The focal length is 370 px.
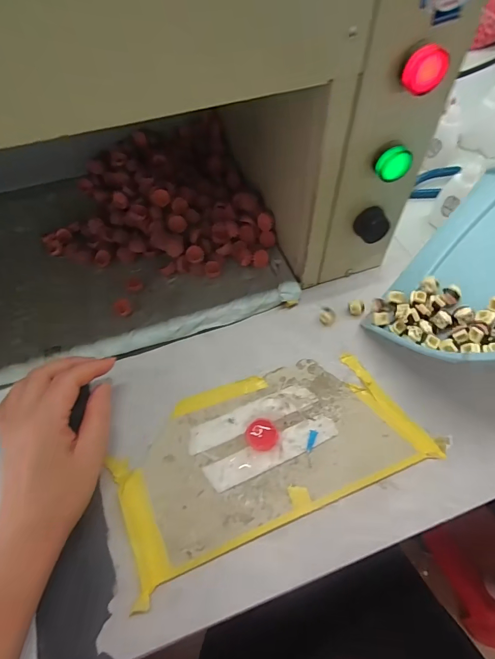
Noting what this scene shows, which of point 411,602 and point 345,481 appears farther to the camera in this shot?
point 411,602

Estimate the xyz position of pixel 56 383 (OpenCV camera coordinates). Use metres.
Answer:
(-0.143, 0.040, 0.279)

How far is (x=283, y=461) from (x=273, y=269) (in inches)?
8.03

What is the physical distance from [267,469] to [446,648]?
322mm

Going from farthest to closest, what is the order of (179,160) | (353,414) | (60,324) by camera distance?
(179,160) > (60,324) > (353,414)

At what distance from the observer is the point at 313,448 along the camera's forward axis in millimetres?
316

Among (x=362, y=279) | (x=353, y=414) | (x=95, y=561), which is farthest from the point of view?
(x=362, y=279)

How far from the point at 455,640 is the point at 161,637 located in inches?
14.16

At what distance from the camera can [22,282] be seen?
0.41 m

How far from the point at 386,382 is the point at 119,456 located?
0.25 metres

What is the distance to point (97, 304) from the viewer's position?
39.3cm

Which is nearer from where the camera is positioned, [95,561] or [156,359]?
[95,561]

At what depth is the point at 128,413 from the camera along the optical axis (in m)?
0.33

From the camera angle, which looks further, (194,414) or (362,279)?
(362,279)

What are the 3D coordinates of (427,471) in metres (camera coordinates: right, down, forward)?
(0.147, 0.116, 0.306)

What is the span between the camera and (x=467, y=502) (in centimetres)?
29.2

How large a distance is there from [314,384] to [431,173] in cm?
36.8

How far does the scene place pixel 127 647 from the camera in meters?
0.25

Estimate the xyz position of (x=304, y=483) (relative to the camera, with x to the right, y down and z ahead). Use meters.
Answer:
(0.046, 0.125, 0.303)

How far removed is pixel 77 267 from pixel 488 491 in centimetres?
44.7

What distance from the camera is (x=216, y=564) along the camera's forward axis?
10.81 inches

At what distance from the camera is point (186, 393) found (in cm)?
34.9

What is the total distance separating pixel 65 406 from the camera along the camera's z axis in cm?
27.3
